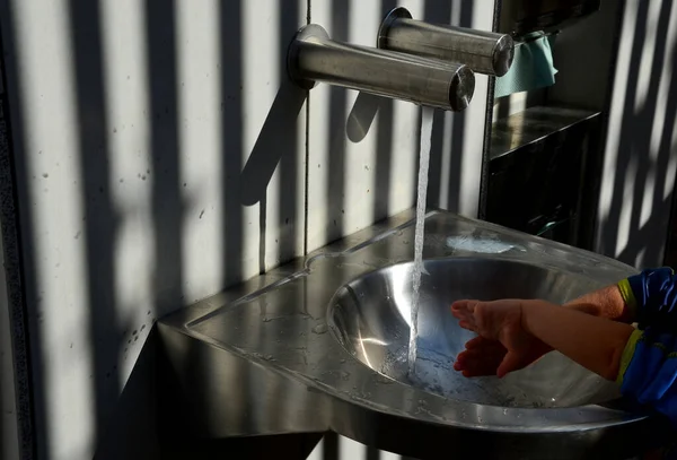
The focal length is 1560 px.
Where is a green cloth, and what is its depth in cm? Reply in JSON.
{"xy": [528, 68], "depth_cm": 250.3}
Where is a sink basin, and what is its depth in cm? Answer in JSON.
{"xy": [443, 337], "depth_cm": 198.8}
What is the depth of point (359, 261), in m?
1.959
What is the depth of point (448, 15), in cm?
210.1
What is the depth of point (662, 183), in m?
2.949
